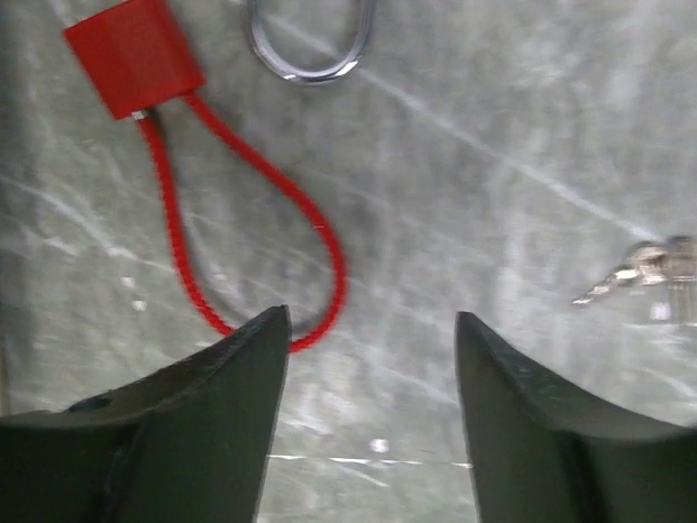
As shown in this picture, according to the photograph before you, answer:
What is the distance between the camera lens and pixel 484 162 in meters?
0.192

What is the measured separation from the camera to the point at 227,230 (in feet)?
0.656

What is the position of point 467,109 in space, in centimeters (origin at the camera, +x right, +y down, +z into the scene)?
(4.7, -6.0, 18.7)

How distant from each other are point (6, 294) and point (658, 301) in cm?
27.8

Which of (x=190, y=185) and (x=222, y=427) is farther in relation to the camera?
(x=190, y=185)

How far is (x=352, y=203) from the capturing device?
0.197m

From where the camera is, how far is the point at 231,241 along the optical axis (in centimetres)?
20.1

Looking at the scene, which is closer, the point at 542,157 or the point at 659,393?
the point at 542,157

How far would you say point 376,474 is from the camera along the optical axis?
22.8cm

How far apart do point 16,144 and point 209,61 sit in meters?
0.079

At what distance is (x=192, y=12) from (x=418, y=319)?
0.482 feet

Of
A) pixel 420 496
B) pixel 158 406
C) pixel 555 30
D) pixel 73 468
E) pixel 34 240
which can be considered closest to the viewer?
pixel 73 468

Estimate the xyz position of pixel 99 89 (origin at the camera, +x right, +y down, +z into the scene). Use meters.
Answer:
(-0.083, -0.058, 0.170)

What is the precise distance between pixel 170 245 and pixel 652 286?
0.683 ft

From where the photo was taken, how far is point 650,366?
21.5 cm

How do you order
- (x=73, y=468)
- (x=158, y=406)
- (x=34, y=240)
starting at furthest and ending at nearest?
(x=34, y=240)
(x=158, y=406)
(x=73, y=468)

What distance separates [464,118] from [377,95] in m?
0.035

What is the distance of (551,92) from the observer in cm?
18.5

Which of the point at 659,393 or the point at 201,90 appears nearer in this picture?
the point at 201,90

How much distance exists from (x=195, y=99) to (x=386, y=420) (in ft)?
0.510

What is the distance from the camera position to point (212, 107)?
18.8 cm

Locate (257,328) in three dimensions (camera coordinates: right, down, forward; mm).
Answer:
(-22, 17, 123)

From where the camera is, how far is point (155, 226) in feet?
0.655
